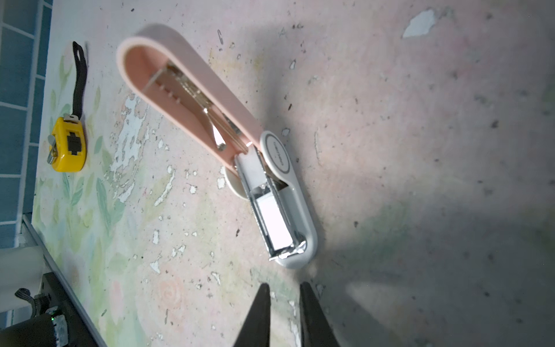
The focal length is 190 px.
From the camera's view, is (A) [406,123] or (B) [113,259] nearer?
(A) [406,123]

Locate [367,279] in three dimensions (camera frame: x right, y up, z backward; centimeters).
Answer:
(4.0, -4.3, -9.1)

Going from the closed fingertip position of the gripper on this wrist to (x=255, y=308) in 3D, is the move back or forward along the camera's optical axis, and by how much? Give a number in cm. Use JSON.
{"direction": "back", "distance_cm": 1.8}

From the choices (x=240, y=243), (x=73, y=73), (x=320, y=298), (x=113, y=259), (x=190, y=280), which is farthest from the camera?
(x=73, y=73)

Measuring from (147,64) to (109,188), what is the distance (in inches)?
8.57

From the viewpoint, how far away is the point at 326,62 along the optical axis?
0.103 meters

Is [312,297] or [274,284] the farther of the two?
[274,284]

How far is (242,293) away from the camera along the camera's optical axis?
12.7 cm

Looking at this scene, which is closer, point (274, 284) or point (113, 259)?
point (274, 284)

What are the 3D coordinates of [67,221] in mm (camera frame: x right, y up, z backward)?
(-311, -53, -283)

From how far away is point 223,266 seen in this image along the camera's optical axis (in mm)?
135

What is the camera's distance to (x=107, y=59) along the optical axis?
0.227 meters

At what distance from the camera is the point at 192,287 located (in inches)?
5.90

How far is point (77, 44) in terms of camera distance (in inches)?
9.96

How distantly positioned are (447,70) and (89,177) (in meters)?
0.355

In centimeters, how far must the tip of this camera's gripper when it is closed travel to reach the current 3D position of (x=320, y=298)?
2.3

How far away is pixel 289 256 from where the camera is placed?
0.099m

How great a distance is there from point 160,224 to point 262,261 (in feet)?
0.353

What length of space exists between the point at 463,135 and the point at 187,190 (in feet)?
0.547

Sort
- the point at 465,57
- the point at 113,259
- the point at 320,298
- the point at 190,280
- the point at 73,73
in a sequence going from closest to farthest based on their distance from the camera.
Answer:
the point at 465,57
the point at 320,298
the point at 190,280
the point at 113,259
the point at 73,73

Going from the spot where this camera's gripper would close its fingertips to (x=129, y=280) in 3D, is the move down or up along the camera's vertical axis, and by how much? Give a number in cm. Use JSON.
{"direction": "down", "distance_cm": 4.2}

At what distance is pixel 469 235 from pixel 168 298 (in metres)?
0.203

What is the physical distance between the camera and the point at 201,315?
0.474 ft

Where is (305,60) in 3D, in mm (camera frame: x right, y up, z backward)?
(13, 63, -108)

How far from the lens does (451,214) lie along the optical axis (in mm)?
78

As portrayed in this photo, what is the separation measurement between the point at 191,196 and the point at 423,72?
0.157 metres

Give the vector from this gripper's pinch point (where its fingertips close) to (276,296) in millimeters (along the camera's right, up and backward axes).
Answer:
(-2, -12, -20)
